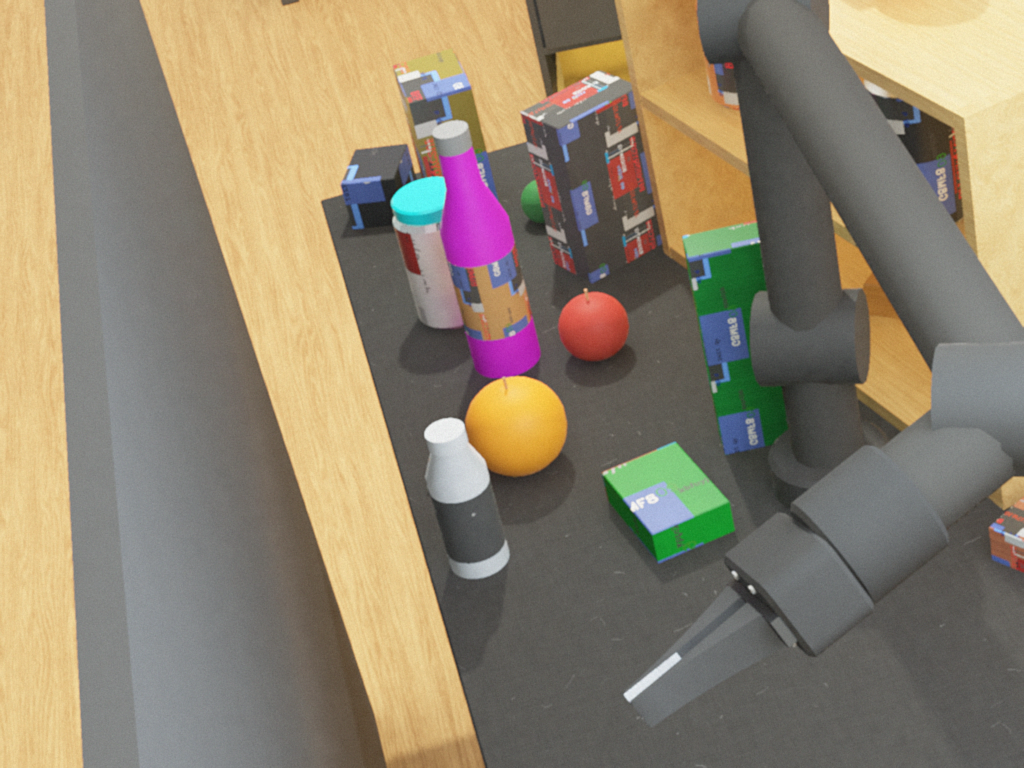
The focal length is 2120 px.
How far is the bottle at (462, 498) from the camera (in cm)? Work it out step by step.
Actual size ≈ 4.5 cm
Edge pixels: (434, 506), (492, 490)
Size in pixels = sqrt((492 - 434)^2 + (506 - 490)^2) = 60 px
Distance from the camera = focal length * actual size / size in pixels = 2120 * 4.5 / 60 = 159.0 cm
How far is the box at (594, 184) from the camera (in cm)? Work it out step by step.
Actual size ≈ 17.5 cm
Edge pixels: (572, 85), (614, 270)
Size in pixels = sqrt((614 - 572)^2 + (270 - 85)^2) = 190 px
Distance from the camera = focal length * actual size / size in pixels = 2120 * 17.5 / 190 = 195.3 cm
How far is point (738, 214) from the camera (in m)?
1.980
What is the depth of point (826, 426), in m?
1.576
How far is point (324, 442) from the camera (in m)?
3.110
